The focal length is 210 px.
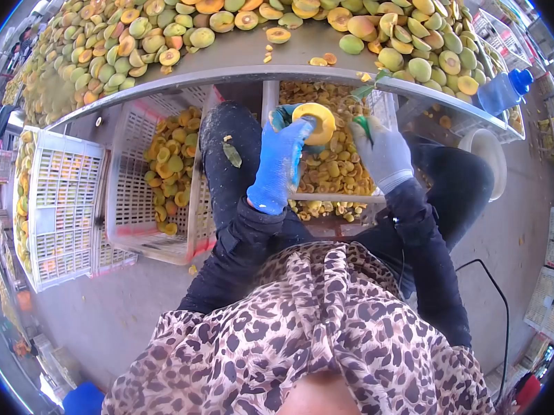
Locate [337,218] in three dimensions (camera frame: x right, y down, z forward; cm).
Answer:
(22.2, 4.2, 76.5)

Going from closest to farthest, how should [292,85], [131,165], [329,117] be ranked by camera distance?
[329,117] → [131,165] → [292,85]

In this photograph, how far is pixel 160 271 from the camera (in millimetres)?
814

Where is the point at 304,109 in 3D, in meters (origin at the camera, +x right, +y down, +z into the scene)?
(0.037, -0.133, 0.267)

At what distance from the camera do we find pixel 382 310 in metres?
0.172

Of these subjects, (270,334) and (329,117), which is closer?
(270,334)

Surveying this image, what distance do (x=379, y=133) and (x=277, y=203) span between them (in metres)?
0.168

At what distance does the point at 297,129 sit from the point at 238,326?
232mm

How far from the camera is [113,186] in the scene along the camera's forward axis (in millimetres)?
533

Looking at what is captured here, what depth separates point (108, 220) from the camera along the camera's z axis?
521 millimetres

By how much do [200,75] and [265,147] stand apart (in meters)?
0.242

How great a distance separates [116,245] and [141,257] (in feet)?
1.193

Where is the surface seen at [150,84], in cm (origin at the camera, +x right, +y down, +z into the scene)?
(-28.4, -27.6, 35.4)

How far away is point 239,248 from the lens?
273mm

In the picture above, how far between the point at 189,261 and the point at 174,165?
0.366 metres

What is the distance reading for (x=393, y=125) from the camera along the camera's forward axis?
1.492 ft

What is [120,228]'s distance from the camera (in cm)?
58.2

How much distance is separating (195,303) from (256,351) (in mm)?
154

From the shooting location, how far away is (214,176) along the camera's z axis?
0.384 metres

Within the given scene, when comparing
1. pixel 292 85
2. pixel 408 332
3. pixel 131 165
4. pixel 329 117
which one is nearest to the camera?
pixel 408 332

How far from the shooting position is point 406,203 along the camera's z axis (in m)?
0.240

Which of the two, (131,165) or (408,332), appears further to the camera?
(131,165)
